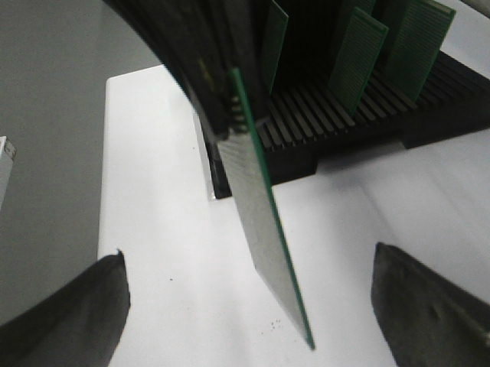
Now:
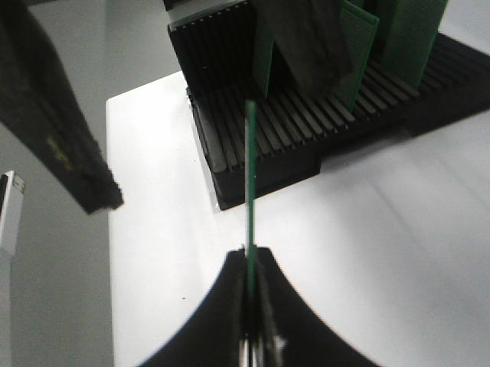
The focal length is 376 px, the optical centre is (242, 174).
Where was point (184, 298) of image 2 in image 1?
[171, 279]
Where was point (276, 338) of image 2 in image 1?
on the gripper
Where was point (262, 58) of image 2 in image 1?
[270, 55]
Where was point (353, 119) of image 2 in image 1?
[353, 124]
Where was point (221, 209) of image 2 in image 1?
[216, 197]
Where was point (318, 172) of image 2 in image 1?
[314, 172]
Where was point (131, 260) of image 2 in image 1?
[123, 238]
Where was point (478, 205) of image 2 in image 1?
[462, 218]
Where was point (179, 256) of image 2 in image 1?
[171, 239]
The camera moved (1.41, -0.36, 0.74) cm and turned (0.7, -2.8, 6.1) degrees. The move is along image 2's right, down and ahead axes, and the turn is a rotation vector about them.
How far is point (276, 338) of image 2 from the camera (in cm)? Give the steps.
Match in image 1: it moves with the camera, so can't triangulate
Estimated depth ~ 6.9 cm
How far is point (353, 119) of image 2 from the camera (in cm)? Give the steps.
Match in image 1: (353, 124)
Lens distortion: small
Corrected for the turn = (353, 124) rotated by (-0.7, 2.8, -6.1) degrees = (367, 115)
Shift in x = 367 - 353 = 14 px
Pixels from centre = 367 - 242 = 125 px
Depth = (focal length * move right - pixels from centre * move ahead) / shift = (376 * 1.41 - 125 * 0.74) / 14 = (530.16 - 92.5) / 14 = 437.66 / 14 = 31.3 cm
